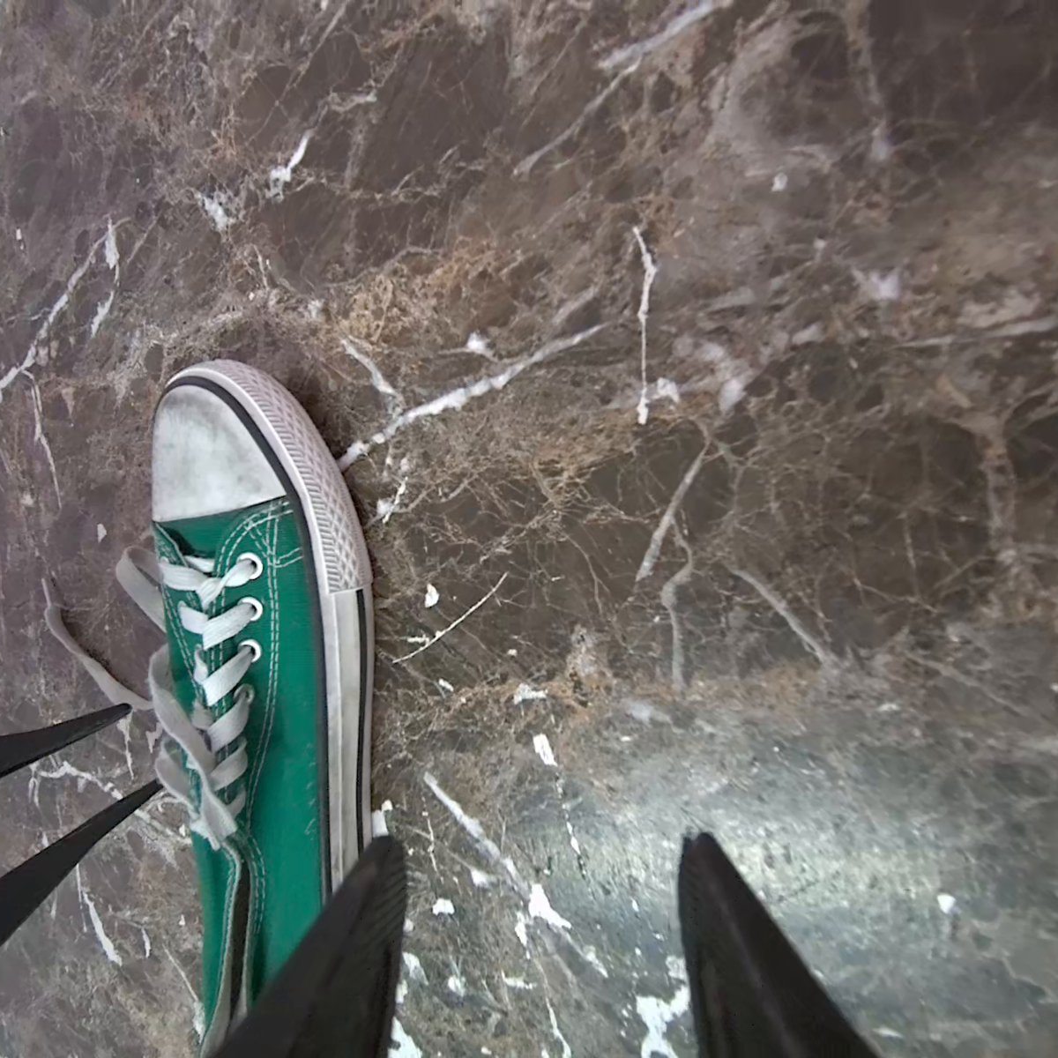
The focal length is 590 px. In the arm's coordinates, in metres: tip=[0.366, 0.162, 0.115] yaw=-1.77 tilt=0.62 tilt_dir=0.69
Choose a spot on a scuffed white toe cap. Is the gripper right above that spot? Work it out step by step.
Scuffed white toe cap: at (217, 475)
Spot straight below the gripper: (693, 674)
Offset right in the picture ≈ -0.169 m
Offset up in the picture ≈ 0.058 m
Picture right, in the arm's axes = (cos(yaw), sin(yaw)) = (cos(-1.77), sin(-1.77)) = (-0.198, -0.980)
Picture up, in the arm's axes = (-sin(yaw), cos(yaw)) = (0.980, -0.198)
Move = offset right × picture right + offset up × picture up = -0.169 × (-0.198, -0.980) + 0.058 × (0.980, -0.198) = (0.090, 0.154) m
Goal = tip + move = (0.366, 0.162) + (0.090, 0.154) = (0.456, 0.316) m
Distance to move = √(0.090² + 0.154²) = 0.178 m
Lined up (within 0.02 m)? 0.178 ≥ 0.02, so no
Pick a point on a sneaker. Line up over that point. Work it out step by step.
Sneaker: at (257, 567)
Spot straight below the gripper: (693, 674)
Offset right in the picture ≈ -0.156 m
Offset up in the picture ≈ 0.026 m
Picture right, in the arm's axes = (cos(yaw), sin(yaw)) = (cos(-1.77), sin(-1.77)) = (-0.198, -0.980)
Picture up, in the arm's axes = (-sin(yaw), cos(yaw)) = (0.980, -0.198)
Move = offset right × picture right + offset up × picture up = -0.156 × (-0.198, -0.980) + 0.026 × (0.980, -0.198) = (0.056, 0.148) m
Goal = tip + move = (0.366, 0.162) + (0.056, 0.148) = (0.422, 0.310) m
Distance to move = √(0.056² + 0.148²) = 0.158 m
Already lined up (within 0.02 m)? 0.158 ≥ 0.02, so no
